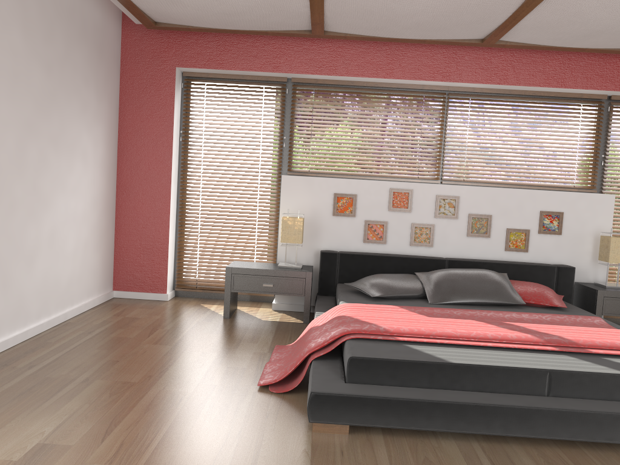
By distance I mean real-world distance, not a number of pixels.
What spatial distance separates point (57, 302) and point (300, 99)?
2700 mm

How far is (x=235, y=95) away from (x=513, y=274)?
2.95m

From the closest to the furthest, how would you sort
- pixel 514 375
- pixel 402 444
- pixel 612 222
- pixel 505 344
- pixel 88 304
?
pixel 402 444
pixel 514 375
pixel 505 344
pixel 88 304
pixel 612 222

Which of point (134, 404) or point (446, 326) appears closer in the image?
point (134, 404)

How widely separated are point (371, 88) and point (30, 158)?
2926mm

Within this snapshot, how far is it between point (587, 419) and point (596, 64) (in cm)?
353

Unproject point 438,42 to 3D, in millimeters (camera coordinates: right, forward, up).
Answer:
(1058, 4436, 1573)

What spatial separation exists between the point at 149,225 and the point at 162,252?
275 mm

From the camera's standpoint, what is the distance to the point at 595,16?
3.56 metres

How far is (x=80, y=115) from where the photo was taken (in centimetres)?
407

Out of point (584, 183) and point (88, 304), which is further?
point (584, 183)

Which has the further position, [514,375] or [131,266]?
[131,266]

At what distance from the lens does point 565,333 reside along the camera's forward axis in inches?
117

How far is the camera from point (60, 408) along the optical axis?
2.46m

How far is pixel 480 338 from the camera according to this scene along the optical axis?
281 cm

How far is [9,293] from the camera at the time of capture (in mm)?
3276

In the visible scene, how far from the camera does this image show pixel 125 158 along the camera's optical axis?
190 inches

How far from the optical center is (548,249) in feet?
15.4

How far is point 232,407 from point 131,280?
2676mm

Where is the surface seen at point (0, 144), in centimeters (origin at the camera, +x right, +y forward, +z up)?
(-178, 310, 51)

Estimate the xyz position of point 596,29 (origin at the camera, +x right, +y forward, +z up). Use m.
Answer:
(2.02, 3.79, 1.43)

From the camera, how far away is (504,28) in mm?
3992

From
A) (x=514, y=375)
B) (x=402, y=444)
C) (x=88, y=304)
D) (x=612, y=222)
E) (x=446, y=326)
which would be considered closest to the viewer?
(x=402, y=444)
